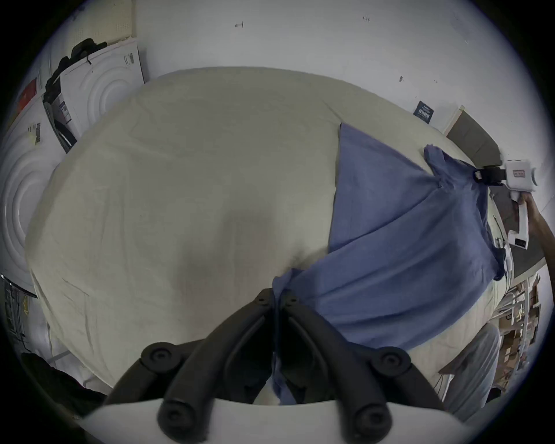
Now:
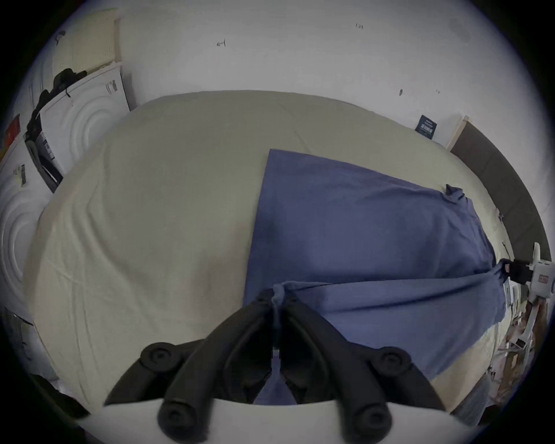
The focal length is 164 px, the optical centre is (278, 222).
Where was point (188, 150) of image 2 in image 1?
[231, 98]
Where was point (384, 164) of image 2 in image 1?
[383, 124]
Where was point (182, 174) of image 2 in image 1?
[233, 109]
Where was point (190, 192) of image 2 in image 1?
[245, 117]
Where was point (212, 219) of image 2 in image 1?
[268, 130]
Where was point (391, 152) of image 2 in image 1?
[389, 120]
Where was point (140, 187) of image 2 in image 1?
[193, 116]
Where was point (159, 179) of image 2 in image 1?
[211, 112]
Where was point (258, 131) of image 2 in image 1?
[285, 92]
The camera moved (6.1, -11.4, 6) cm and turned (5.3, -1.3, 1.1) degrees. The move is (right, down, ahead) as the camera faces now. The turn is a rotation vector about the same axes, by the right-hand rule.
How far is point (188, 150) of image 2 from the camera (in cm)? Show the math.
Same point in image 1: (231, 98)
Lens distortion: too large to triangulate
Depth ≈ 25.0 cm
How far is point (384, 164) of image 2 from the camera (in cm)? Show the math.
Same point in image 1: (383, 124)
Lens distortion: too large to triangulate
Depth ≈ 28.6 cm
